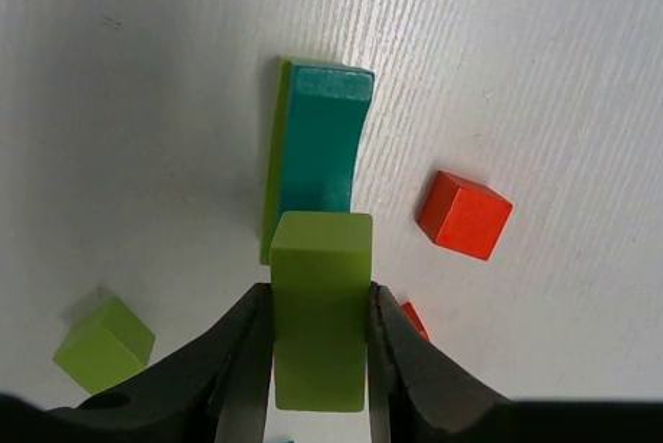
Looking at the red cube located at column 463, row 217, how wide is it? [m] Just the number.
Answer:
0.032
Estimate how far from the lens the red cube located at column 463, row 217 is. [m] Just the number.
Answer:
0.218
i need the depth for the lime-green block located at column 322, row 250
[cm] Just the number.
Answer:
13.7
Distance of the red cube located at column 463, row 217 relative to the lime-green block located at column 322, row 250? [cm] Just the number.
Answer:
9.7
